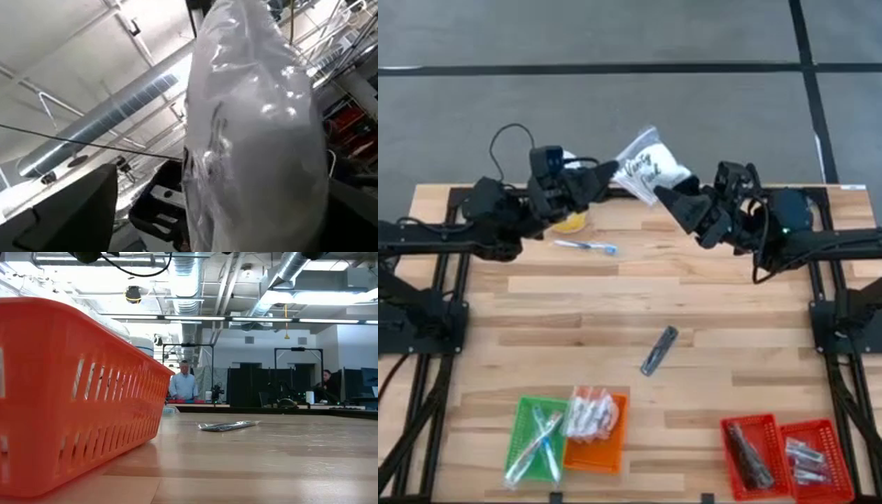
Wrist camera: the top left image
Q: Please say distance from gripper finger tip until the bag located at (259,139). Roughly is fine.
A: 4 centimetres
